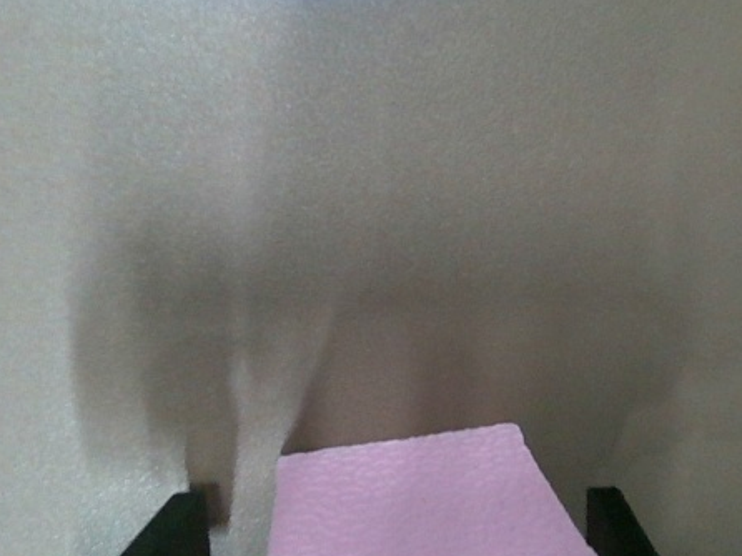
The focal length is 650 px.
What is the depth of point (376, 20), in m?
0.131
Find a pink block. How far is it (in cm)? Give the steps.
Position in the image: (421, 546)
Edge pixels: (270, 541), (583, 541)
Size in the image = 583 − 270 = 313 px
True size ≈ 5.6 cm
Distance = focal length × true size ÷ size in the image = 650 × 5.6 ÷ 313 = 11.6 cm
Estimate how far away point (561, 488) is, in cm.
15.9
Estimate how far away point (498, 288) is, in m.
0.147
